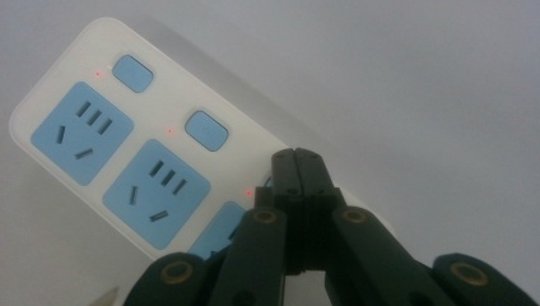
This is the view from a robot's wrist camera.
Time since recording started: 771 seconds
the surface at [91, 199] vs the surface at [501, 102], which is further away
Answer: The surface at [501, 102] is more distant.
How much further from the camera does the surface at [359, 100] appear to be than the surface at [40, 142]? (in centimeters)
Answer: Depth difference is 2.8 centimetres.
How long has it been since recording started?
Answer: 771 seconds
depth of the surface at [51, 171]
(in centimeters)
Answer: Looks like 11.7 centimetres.
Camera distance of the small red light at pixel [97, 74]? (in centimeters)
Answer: Its depth is about 12.1 centimetres.
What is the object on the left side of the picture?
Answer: It is a white power strip with blue sockets and switches.
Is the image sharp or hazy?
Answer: Hazy
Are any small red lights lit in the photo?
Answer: Yes, small red lights are glowing next to the switches.
